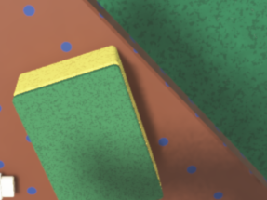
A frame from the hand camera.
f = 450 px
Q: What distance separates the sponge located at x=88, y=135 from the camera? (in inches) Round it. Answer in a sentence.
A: The camera sees the sponge located at x=88, y=135 at a depth of 12 inches.
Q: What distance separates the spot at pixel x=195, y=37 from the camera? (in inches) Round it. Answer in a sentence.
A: The camera sees the spot at pixel x=195, y=37 at a depth of 44 inches.
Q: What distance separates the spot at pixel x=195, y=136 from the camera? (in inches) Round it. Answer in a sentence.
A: The camera sees the spot at pixel x=195, y=136 at a depth of 14 inches.
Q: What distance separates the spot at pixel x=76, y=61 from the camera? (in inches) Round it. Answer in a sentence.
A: The camera sees the spot at pixel x=76, y=61 at a depth of 12 inches.
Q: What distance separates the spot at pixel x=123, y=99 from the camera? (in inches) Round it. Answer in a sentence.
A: The camera sees the spot at pixel x=123, y=99 at a depth of 12 inches.
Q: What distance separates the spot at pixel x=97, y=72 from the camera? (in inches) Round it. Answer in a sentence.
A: The camera sees the spot at pixel x=97, y=72 at a depth of 11 inches.
